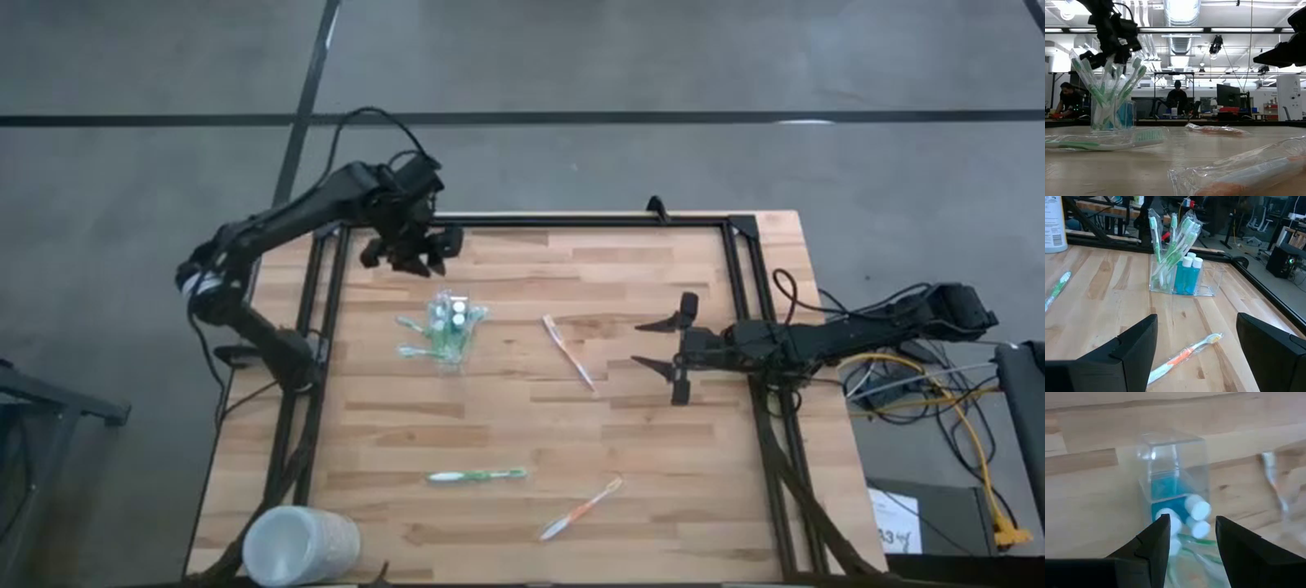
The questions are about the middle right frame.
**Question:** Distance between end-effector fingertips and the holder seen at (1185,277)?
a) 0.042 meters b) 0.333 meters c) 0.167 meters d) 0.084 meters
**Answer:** b) 0.333 meters

